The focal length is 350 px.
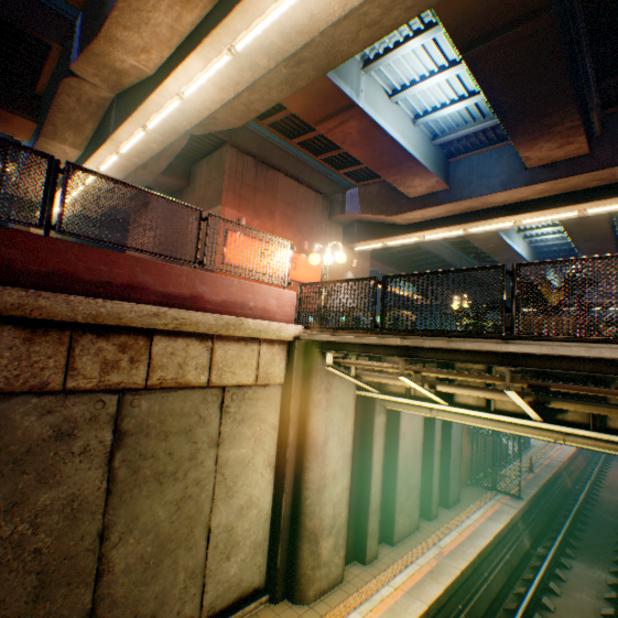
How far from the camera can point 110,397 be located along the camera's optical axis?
591 centimetres

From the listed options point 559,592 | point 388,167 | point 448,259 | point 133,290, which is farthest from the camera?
point 448,259

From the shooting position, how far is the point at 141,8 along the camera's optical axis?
8.10 meters

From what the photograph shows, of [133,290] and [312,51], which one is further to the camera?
[312,51]

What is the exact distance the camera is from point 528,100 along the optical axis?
10.8 meters

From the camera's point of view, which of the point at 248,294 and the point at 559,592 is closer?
the point at 248,294

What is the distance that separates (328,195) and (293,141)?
6.00 metres

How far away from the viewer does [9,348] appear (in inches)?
196

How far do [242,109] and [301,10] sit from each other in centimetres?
462

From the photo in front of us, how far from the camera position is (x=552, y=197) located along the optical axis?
14963mm

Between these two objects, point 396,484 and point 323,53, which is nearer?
point 323,53

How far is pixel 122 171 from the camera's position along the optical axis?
49.2 feet

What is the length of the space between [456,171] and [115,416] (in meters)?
17.0

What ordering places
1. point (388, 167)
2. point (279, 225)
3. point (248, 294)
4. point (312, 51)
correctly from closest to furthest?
point (248, 294) < point (312, 51) < point (388, 167) < point (279, 225)

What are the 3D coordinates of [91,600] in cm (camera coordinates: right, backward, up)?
(-343, -566, -464)

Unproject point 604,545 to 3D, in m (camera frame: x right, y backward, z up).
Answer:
(11.83, -13.65, -9.49)

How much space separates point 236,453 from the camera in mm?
7607

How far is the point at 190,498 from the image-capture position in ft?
22.5

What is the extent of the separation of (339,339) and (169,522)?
188 inches

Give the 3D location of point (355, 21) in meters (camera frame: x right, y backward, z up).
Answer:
(1.04, -7.88, 6.39)

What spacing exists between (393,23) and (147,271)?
755 centimetres

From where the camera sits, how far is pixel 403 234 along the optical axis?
19926mm

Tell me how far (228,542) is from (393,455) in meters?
5.53
